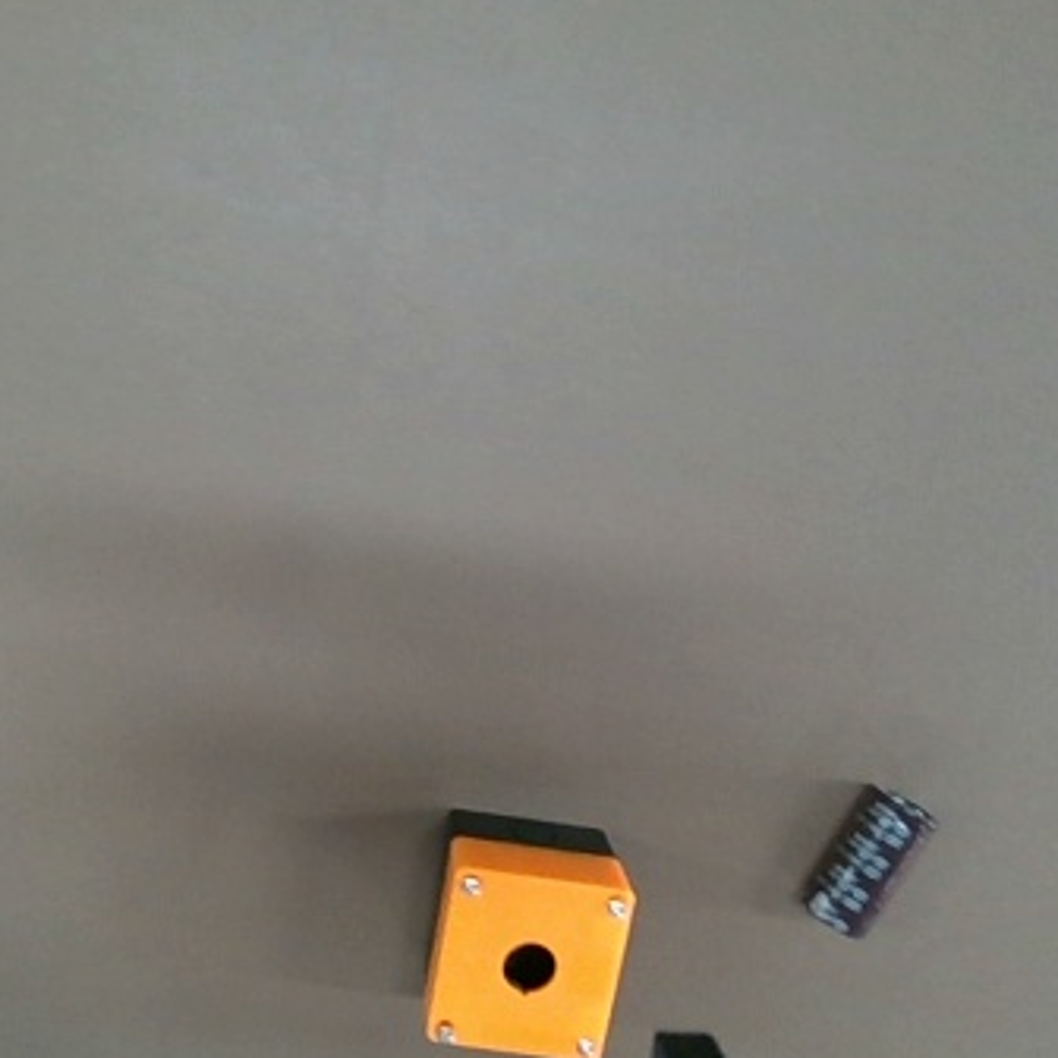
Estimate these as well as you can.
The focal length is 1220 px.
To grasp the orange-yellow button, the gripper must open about 2.9 inches.
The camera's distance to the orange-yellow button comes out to 18.9 inches.
